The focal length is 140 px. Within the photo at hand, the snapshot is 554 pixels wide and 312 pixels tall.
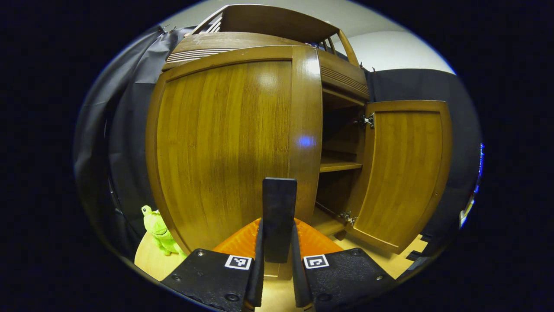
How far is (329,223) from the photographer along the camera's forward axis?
0.423 meters

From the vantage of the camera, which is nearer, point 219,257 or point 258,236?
point 219,257

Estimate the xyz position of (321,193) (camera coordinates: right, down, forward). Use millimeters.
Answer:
(192, 172, 552)

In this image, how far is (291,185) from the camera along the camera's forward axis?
0.108 m

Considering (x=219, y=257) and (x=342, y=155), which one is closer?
(x=219, y=257)

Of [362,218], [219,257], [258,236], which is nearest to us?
[219,257]

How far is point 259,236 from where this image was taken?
0.298 feet

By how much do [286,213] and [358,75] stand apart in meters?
0.482

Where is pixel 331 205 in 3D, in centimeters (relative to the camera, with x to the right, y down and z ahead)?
(22.0, 21.7, 49.1)

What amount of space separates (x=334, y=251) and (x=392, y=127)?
1.248 feet

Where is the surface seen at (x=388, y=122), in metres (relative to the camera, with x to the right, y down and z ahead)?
(0.311, -0.109, 0.278)

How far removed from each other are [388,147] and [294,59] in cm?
33.9

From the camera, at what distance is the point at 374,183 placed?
1.078ft

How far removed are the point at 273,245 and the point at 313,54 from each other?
0.274 m

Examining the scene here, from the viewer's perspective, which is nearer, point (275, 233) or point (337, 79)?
point (275, 233)

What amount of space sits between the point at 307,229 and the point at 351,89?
0.399 meters

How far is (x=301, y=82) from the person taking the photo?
0.500 feet

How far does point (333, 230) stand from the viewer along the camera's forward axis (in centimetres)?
38.9

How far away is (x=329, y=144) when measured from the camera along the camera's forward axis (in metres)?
0.512

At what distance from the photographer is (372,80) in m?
0.535

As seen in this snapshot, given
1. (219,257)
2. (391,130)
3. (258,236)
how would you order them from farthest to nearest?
(391,130), (258,236), (219,257)

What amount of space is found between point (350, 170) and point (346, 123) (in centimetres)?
18.8

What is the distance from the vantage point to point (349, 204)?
41.0 centimetres
